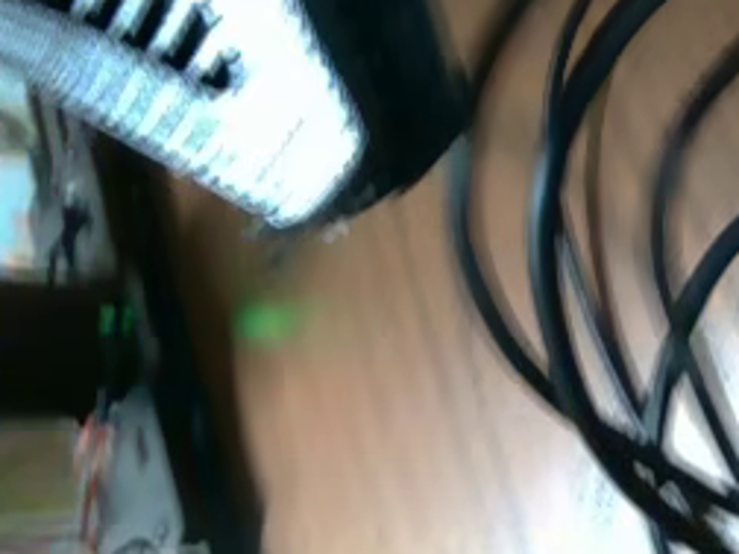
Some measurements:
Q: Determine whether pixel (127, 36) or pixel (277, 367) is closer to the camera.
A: pixel (127, 36)
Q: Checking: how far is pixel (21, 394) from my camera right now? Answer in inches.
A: 14.9
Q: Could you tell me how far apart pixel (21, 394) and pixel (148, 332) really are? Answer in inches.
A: 2.1
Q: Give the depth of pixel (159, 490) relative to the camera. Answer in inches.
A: 14.7
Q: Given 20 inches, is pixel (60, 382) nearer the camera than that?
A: Yes.
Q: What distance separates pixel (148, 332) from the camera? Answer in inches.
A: 15.7
